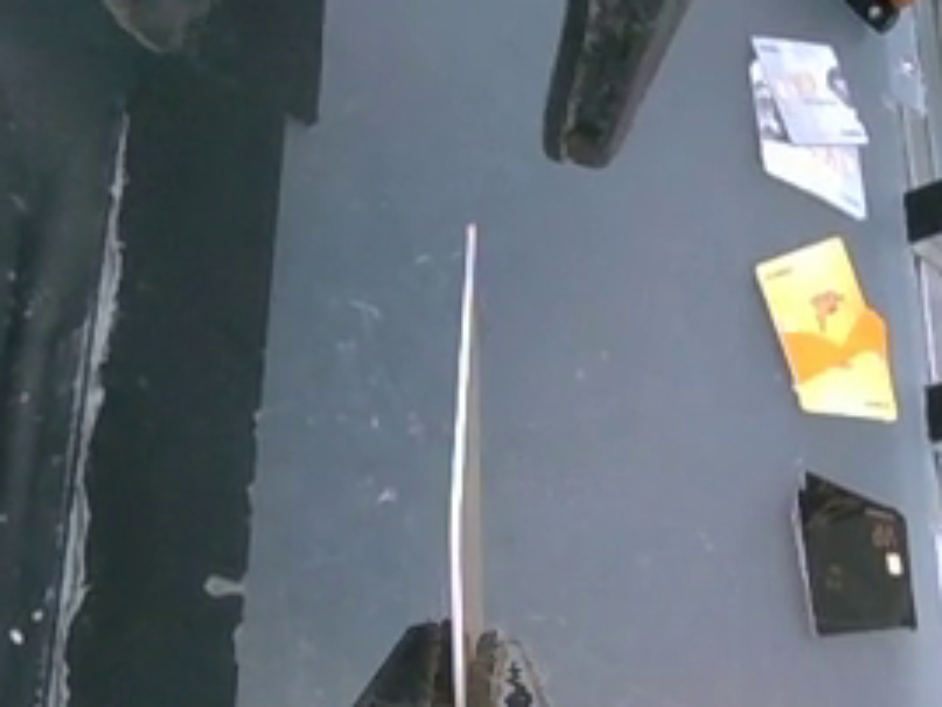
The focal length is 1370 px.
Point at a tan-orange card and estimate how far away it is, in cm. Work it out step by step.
Pixel: (835, 337)
Edges: (805, 250), (859, 417)
Span in the image = √((859 - 805)² + (417 - 250)²) = 176 px
Physical span ≈ 8.0 cm
Distance from the camera = focal length · physical span / span in the image = 1370 · 8.0 / 176 = 62.3 cm
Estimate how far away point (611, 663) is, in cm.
45.2
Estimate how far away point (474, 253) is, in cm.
45.2
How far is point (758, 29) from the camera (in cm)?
64.1
